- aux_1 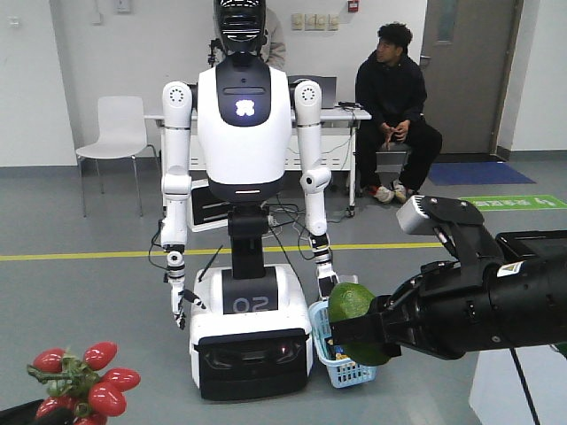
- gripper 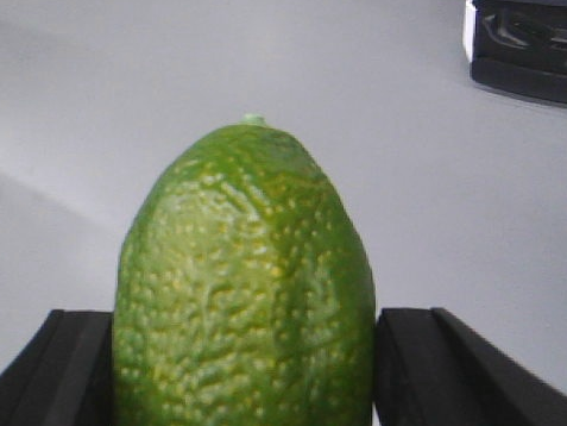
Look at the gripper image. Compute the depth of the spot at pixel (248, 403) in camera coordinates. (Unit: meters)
0.1 meters.
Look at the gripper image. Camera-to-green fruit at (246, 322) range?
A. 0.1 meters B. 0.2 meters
A
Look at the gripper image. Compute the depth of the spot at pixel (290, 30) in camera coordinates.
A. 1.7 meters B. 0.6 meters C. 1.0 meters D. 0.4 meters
A
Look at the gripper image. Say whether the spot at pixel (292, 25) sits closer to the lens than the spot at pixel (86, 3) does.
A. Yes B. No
A
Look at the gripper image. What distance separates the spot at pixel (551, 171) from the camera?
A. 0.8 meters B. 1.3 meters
B
